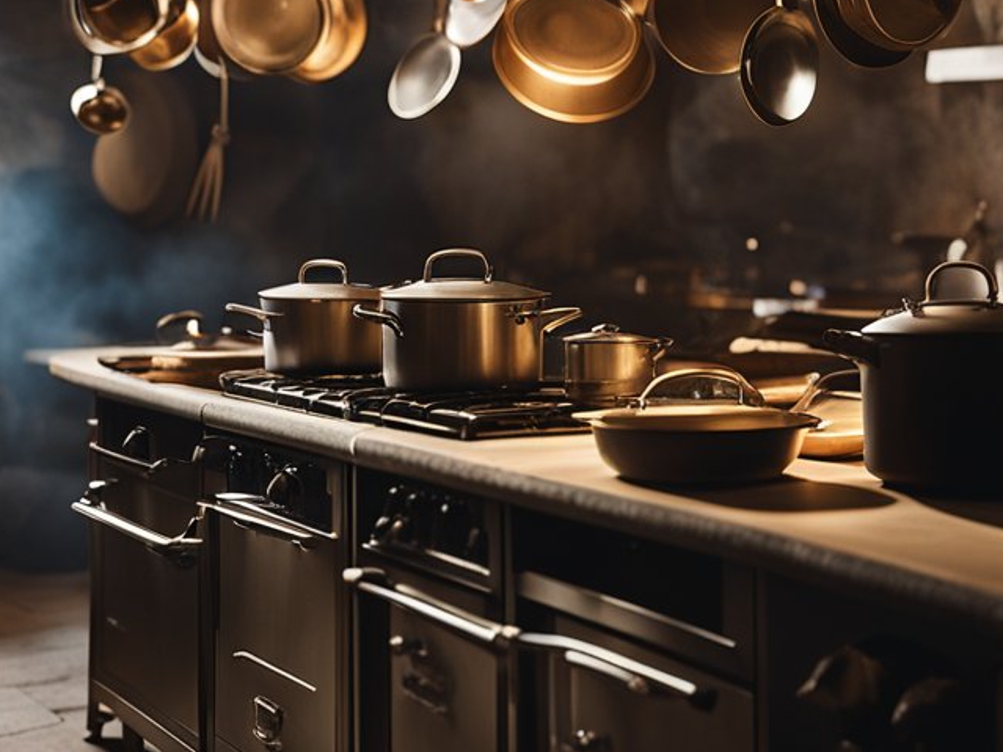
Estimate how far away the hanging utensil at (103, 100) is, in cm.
603.5
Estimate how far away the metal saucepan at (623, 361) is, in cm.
355.5
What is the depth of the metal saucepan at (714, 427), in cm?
271.9
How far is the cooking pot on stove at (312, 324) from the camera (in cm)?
414.8
